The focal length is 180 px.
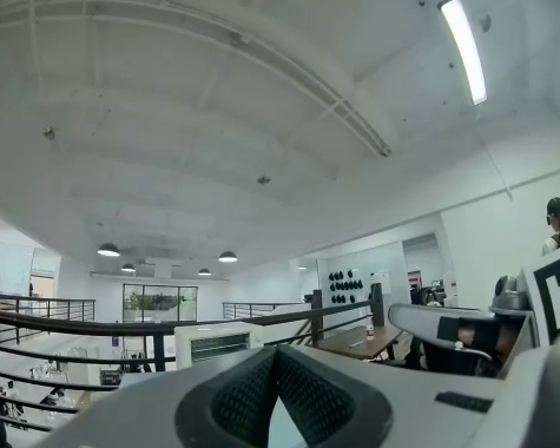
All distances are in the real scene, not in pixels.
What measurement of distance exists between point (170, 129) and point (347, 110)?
2.487 metres

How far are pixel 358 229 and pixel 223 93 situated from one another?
2968mm

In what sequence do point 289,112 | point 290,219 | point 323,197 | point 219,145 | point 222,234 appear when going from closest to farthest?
point 289,112 < point 219,145 < point 323,197 < point 290,219 < point 222,234

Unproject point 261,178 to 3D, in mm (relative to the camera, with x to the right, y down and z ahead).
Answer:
(-282, -697, 2723)

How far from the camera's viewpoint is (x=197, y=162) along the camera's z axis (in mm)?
3064

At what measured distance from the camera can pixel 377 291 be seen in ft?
8.500

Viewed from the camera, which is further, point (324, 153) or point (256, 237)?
point (256, 237)

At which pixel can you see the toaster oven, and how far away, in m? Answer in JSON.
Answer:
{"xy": [209, 343], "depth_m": 0.657}

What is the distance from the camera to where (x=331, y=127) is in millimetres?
2692

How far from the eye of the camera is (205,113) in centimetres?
230.3

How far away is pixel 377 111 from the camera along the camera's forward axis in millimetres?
2150

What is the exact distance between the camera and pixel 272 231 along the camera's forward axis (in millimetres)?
4835

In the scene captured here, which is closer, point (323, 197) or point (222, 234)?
point (323, 197)

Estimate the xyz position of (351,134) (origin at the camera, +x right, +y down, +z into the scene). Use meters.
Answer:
(1.175, -1.496, 2.791)

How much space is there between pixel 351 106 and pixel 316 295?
3.333 m

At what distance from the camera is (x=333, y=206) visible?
3645 mm

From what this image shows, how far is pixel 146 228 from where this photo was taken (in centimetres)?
428.8

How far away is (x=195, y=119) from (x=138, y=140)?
1.037 metres
